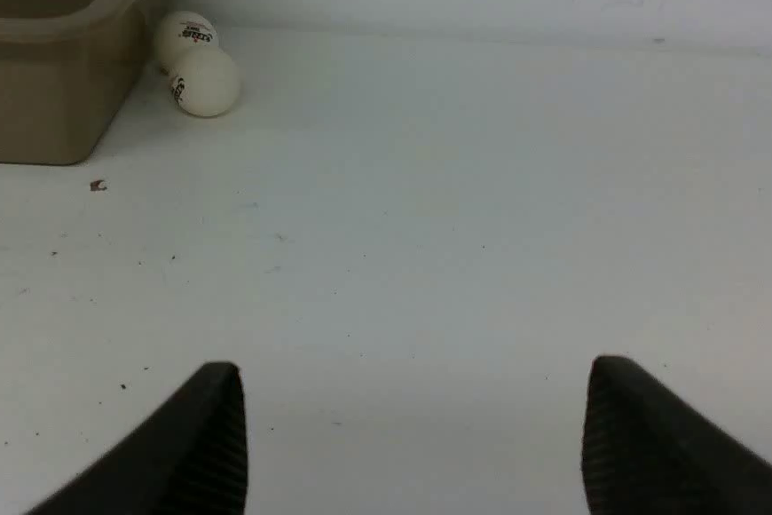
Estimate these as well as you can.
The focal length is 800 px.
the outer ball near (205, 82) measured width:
3.9 centimeters
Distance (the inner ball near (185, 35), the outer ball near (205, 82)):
4.9 centimeters
